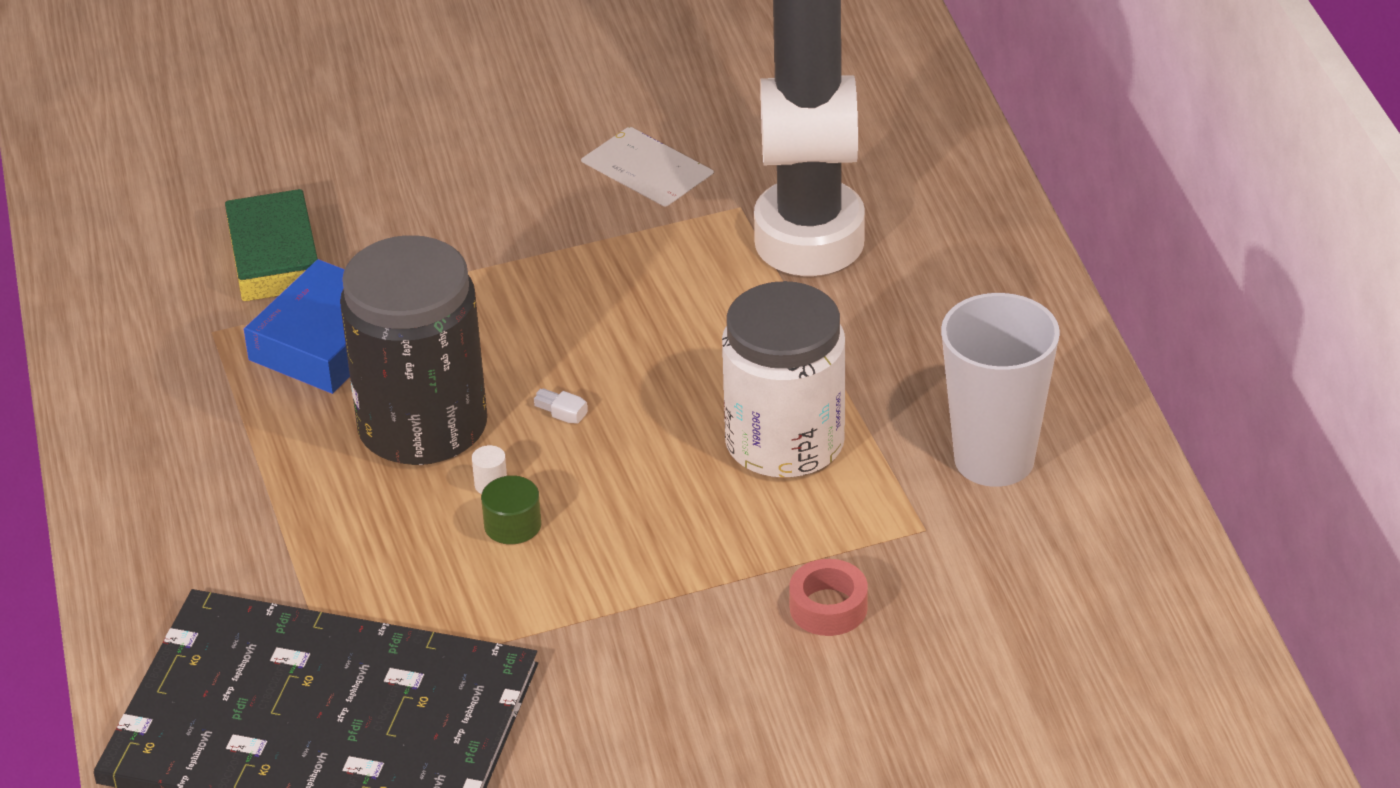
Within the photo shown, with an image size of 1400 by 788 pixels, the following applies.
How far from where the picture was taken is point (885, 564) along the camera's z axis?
78.42 inches

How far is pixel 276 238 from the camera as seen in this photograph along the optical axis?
2.21 m

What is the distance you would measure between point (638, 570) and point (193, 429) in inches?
13.08

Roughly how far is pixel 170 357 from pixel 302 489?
17.1 centimetres

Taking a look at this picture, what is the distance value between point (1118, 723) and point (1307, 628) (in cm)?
45.9

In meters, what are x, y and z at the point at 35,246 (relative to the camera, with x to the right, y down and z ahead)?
(-0.476, -0.106, 2.256)

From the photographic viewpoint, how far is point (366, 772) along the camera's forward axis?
6.097ft

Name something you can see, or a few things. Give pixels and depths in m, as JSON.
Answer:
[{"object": "cup", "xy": [997, 383], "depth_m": 1.970}, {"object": "cylinder", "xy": [511, 509], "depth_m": 1.998}]

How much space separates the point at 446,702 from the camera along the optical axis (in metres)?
1.90

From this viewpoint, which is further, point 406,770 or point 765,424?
point 765,424

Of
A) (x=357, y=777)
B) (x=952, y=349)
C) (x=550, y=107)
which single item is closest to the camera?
(x=357, y=777)

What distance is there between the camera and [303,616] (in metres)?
1.96

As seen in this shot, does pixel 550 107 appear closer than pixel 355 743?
No

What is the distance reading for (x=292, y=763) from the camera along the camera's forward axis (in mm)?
1865

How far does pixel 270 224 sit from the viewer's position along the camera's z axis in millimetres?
2226

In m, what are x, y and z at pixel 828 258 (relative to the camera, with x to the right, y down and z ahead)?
(0.090, -0.094, 2.192)

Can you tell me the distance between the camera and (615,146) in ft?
7.62

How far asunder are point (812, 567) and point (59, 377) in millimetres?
553
